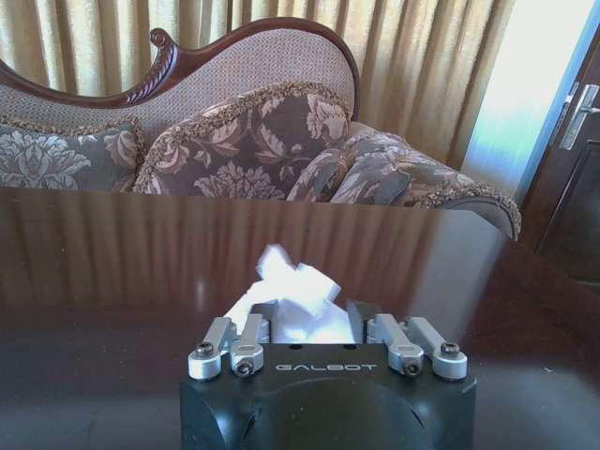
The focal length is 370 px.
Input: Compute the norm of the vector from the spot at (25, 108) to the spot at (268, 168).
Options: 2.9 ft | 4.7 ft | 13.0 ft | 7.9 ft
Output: 2.9 ft
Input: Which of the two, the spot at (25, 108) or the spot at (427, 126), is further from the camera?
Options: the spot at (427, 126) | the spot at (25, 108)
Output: the spot at (427, 126)
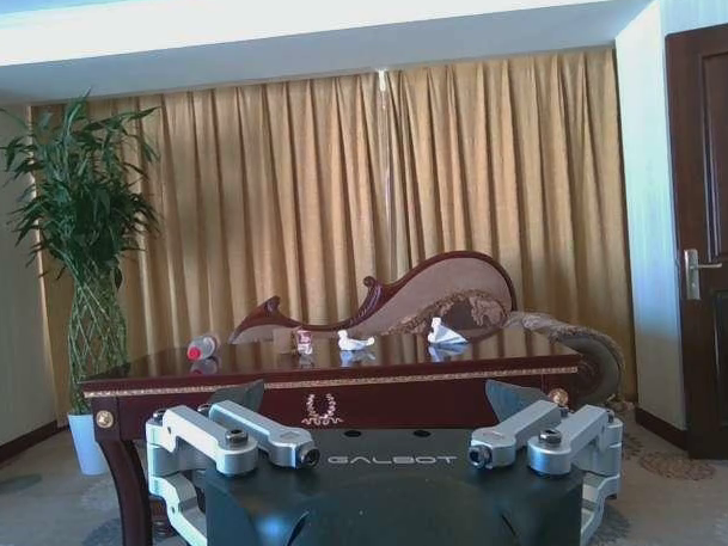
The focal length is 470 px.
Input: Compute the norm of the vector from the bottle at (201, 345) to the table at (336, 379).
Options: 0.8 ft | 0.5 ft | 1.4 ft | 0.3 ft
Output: 1.4 ft
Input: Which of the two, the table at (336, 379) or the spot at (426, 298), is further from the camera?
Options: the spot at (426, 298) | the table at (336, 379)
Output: the spot at (426, 298)
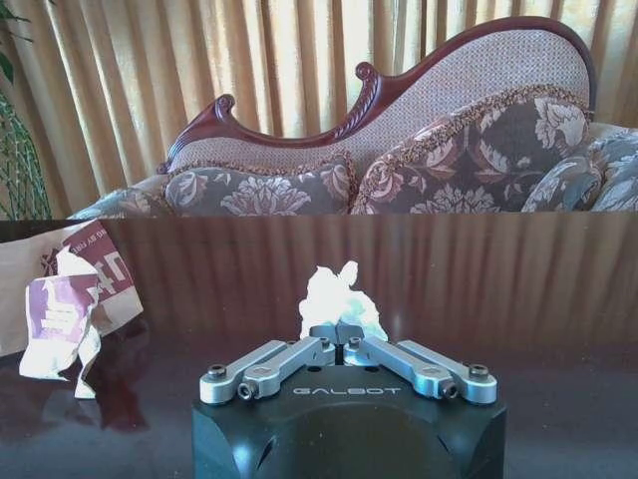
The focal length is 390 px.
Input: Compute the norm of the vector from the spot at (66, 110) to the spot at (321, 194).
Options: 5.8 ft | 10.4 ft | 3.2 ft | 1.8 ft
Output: 5.8 ft
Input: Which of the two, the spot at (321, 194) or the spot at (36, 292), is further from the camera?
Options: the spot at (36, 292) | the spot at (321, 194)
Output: the spot at (321, 194)
